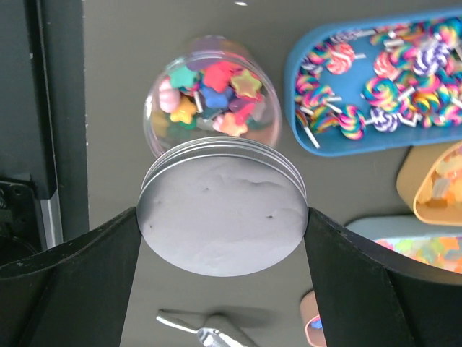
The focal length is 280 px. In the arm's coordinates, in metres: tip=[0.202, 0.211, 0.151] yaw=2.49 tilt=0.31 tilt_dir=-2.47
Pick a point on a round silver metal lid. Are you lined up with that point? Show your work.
Round silver metal lid: pixel (221, 210)
Spot straight below the gripper: (223, 214)
Gap right in the picture ≈ -0.002 m
Gap up in the picture ≈ 0.014 m
Picture right, in the arm's axes = (cos(yaw), sin(yaw)) = (cos(2.49), sin(2.49)) = (-0.795, 0.606)
Picture up, in the arm's axes = (-sin(yaw), cos(yaw)) = (-0.606, -0.795)
Move = gap right × picture right + gap up × picture up = -0.002 × (-0.795, 0.606) + 0.014 × (-0.606, -0.795) = (-0.007, -0.012) m
Target = tip + move = (0.202, 0.211) + (-0.007, -0.012) = (0.195, 0.199) m
Length of the move = √((-0.007)² + (-0.012)²) = 0.014 m
Lined up (within 0.02 m)? 0.014 < 0.02, so yes
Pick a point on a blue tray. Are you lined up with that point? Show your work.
Blue tray: pixel (347, 84)
Spot straight below the gripper: (223, 214)
Gap right in the picture ≈ 0.119 m
Gap up in the picture ≈ 0.032 m
Picture right, in the arm's axes = (cos(yaw), sin(yaw)) = (cos(2.49), sin(2.49)) = (-0.795, 0.606)
Picture up, in the arm's axes = (-sin(yaw), cos(yaw)) = (-0.606, -0.795)
Move = gap right × picture right + gap up × picture up = 0.119 × (-0.795, 0.606) + 0.032 × (-0.606, -0.795) = (-0.114, 0.047) m
Target = tip + move = (0.202, 0.211) + (-0.114, 0.047) = (0.088, 0.258) m
Length of the move = √((-0.114)² + 0.047²) = 0.123 m
Lined up (within 0.02 m)? 0.123 ≥ 0.02, so no
